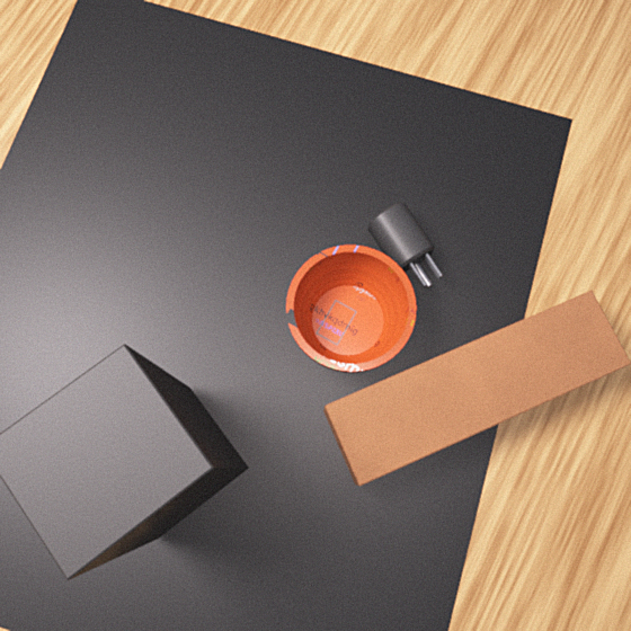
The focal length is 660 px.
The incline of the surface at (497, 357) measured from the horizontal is 0 deg.
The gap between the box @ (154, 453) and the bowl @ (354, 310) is 72 millimetres.
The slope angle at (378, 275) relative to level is 72 deg.
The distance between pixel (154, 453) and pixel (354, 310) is 209 millimetres.
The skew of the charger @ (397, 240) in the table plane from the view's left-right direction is 59 deg.
